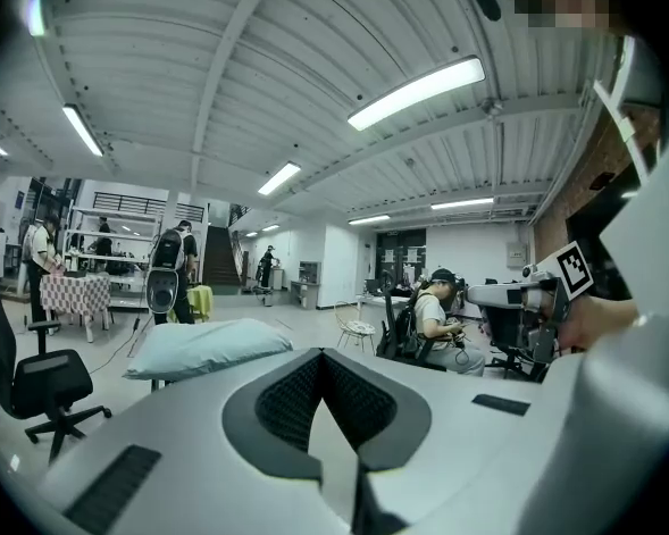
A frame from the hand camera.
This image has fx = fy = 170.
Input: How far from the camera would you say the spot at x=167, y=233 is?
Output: ~138.0 cm
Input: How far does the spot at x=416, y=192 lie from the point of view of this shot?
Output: ~336.8 cm
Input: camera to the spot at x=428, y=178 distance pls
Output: ~277.7 cm
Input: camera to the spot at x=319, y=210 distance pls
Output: ~483.2 cm
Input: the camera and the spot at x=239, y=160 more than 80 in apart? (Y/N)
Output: Y
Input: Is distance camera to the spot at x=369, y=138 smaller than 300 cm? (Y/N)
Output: Y
